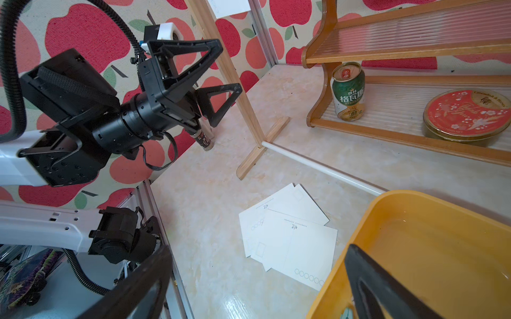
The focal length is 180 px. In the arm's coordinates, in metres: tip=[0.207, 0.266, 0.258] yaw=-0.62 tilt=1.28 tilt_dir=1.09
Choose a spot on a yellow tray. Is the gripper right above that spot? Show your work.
Yellow tray: at (442, 248)
Where the gripper would land: (320, 306)
Gap right in the picture ≈ 0.165 m
Gap up in the picture ≈ 0.056 m
Picture right, in the arm's axes = (cos(yaw), sin(yaw)) = (cos(-0.62), sin(-0.62)) = (0.814, -0.581)
Picture up, in the arm's axes = (-sin(yaw), cos(yaw)) = (0.581, 0.814)
Move = gap right × picture right + gap up × picture up = 0.165 × (0.814, -0.581) + 0.056 × (0.581, 0.814) = (0.167, -0.050) m
Goal = tip + move = (0.207, 0.266) + (0.167, -0.050) = (0.374, 0.216) m
Distance to move = √(0.167² + (-0.050)²) = 0.174 m
Lined up (within 0.02 m)? 0.174 ≥ 0.02, so no
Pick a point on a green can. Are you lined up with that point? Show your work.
Green can: at (348, 76)
Where the gripper would land: (320, 306)
Gap right in the picture ≈ 0.146 m
Gap up in the picture ≈ 0.325 m
Picture right, in the arm's axes = (cos(yaw), sin(yaw)) = (cos(-0.62), sin(-0.62)) = (0.814, -0.581)
Picture up, in the arm's axes = (-sin(yaw), cos(yaw)) = (0.581, 0.814)
Move = gap right × picture right + gap up × picture up = 0.146 × (0.814, -0.581) + 0.325 × (0.581, 0.814) = (0.308, 0.180) m
Goal = tip + move = (0.207, 0.266) + (0.308, 0.180) = (0.515, 0.446) m
Distance to move = √(0.308² + 0.180²) = 0.357 m
Lined up (within 0.02 m)? 0.357 ≥ 0.02, so no
